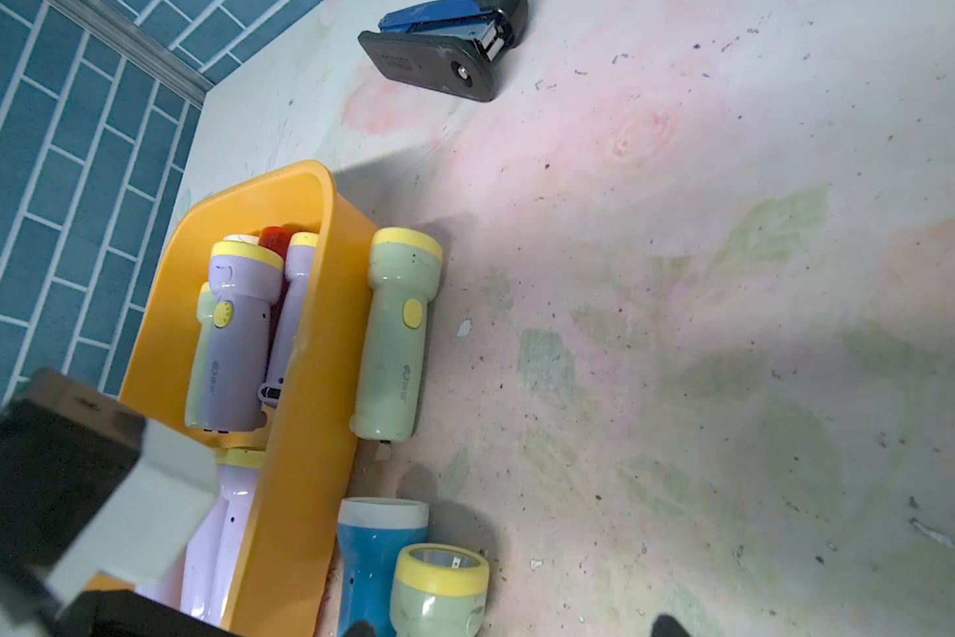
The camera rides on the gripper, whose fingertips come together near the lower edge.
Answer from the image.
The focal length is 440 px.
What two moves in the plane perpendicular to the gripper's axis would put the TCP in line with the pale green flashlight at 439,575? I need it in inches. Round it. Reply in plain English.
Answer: The gripper should go 1 in to the left and 3 in down.
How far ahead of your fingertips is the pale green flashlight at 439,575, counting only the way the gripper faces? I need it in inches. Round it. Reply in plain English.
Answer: It's 3 in.
